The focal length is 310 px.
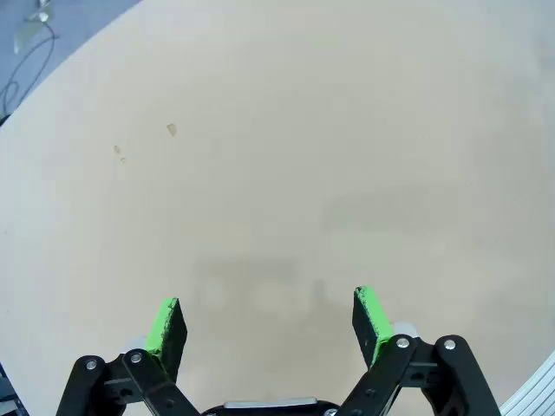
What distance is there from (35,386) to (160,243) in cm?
26.4

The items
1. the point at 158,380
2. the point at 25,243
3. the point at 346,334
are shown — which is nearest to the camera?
the point at 158,380

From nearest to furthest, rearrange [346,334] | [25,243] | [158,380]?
[158,380] → [346,334] → [25,243]

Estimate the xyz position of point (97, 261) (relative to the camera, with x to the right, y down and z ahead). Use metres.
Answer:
(-0.170, 0.046, 0.263)

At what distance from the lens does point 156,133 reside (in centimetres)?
27.1

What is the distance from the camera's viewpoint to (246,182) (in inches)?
10.19

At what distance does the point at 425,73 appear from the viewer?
257mm

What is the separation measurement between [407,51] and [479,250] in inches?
7.82

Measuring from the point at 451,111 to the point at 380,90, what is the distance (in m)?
0.07

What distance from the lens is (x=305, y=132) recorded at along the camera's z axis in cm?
26.0

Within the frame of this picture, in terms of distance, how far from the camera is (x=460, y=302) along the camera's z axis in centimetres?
23.3

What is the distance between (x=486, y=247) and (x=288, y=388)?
21.2 centimetres

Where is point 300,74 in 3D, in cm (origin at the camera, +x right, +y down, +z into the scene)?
(2.1, -12.4, 26.6)

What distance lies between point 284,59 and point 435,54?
153 millimetres

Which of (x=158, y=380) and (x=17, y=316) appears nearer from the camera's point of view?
(x=158, y=380)

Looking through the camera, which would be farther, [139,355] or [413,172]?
[413,172]

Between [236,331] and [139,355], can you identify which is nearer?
[139,355]

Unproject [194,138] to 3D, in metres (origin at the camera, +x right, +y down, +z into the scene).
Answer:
(-0.073, -0.066, 0.267)

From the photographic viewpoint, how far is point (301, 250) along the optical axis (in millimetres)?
249

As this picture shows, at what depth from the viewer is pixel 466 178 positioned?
0.24 metres

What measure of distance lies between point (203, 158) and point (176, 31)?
15.1 centimetres

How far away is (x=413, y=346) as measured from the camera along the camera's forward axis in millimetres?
92

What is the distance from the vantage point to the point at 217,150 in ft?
0.87
